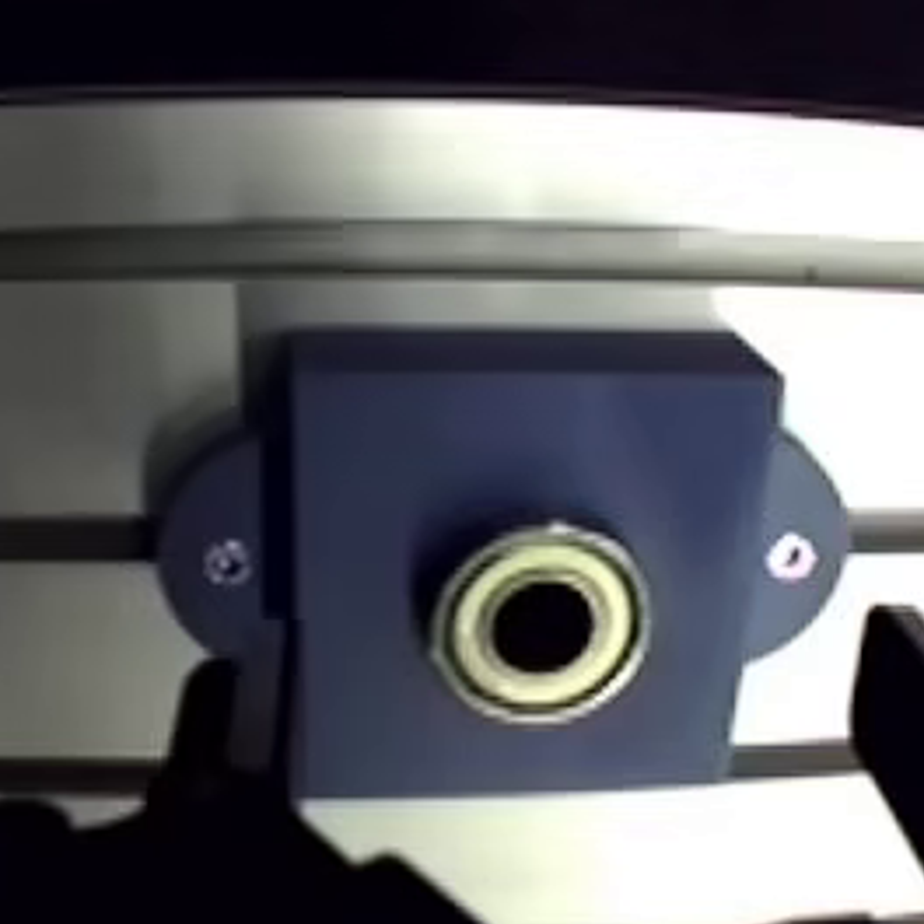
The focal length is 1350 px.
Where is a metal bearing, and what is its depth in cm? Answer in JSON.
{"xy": [540, 614], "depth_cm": 20.6}
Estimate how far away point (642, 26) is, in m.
0.201
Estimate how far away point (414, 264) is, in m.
0.215
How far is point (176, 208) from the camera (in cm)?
20.6
